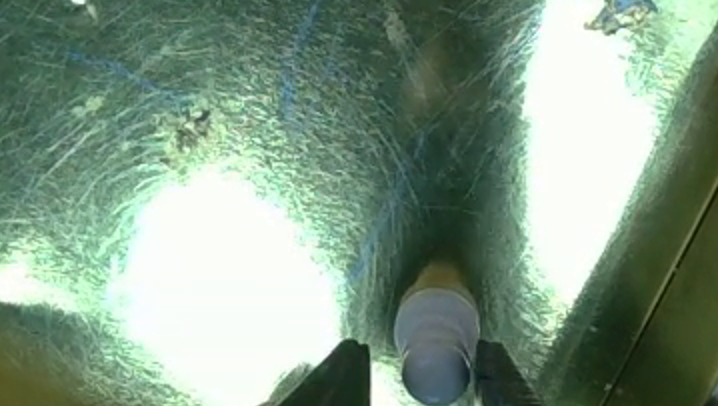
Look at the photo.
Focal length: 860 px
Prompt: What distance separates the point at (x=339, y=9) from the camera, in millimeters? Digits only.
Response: 157

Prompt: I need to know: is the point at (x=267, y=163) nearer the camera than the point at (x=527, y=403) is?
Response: nope

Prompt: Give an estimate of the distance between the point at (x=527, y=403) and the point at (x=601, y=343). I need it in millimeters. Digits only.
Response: 61

